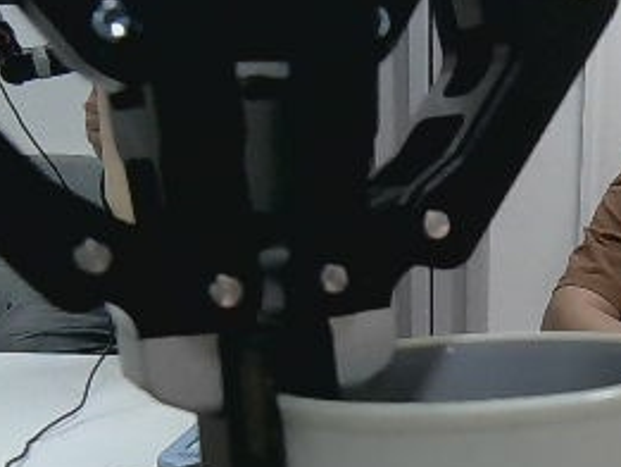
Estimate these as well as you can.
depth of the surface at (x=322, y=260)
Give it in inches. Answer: About 7.5 in.
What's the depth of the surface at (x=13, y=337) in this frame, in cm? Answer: Somewhere near 154.5 cm.
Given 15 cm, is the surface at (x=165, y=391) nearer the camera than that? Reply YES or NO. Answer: NO
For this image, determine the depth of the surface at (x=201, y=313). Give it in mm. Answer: The camera is 186 mm from the surface at (x=201, y=313).
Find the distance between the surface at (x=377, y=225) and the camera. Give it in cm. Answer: 19.2 cm or so.
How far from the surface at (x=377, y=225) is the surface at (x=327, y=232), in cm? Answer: The distance is about 0.9 cm.
